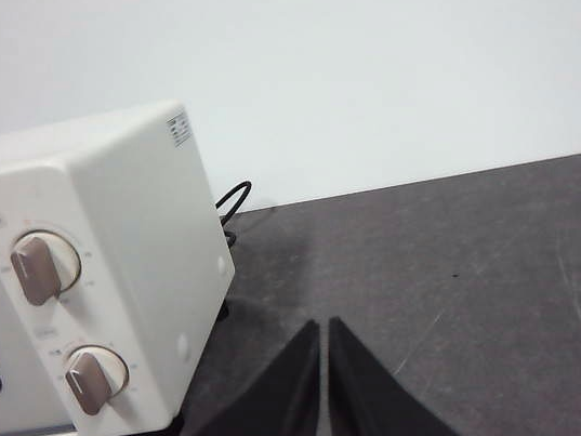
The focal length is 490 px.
distance camera to the point at x=576, y=189 (cm):
57
the point at x=385, y=418 camera depth (cm):
8
viewer distance to the point at x=133, y=24 (cm):
66
nearer item, the point at x=177, y=325 vs the point at x=261, y=24:
point at x=177, y=325
